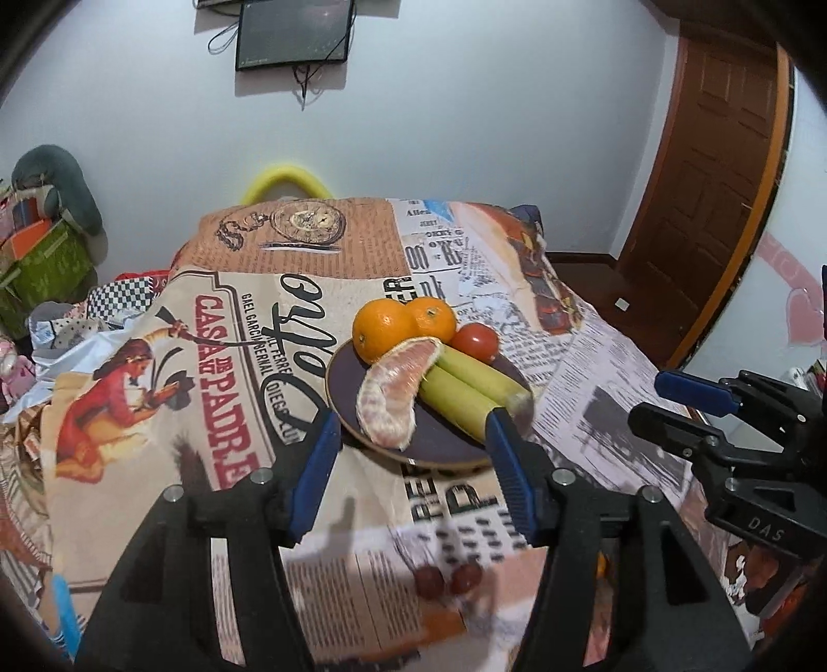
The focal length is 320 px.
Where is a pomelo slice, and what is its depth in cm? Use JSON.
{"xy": [388, 388], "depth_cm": 23.8}
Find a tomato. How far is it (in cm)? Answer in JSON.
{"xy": [475, 339], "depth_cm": 31.6}
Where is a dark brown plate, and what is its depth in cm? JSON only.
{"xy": [438, 444], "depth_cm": 24.0}
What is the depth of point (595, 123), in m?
1.217
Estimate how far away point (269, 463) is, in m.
0.213
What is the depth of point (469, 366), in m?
0.284
